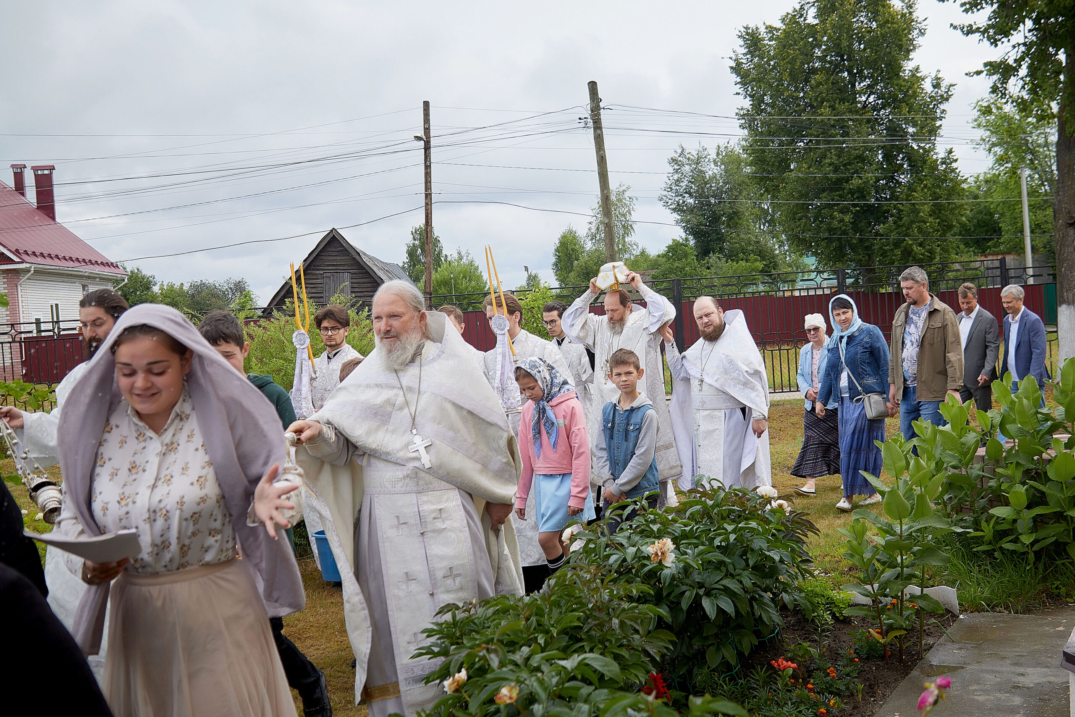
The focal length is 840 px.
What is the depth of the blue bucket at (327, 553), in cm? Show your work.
Edge pixels: (317, 530), (333, 582)
Real size ≈ 40.1 cm
Size in pixels = √((333 − 317)² + (582 − 530)²) = 54 px
Distance = focal length × real size / size in pixels = 840 × 40.1 / 54 = 623.8 cm
